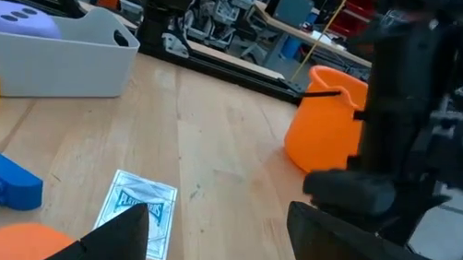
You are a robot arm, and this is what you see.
Give me the fingertip distance to the blue block at (x=9, y=183). Answer in centimetres. 19.6 centimetres.
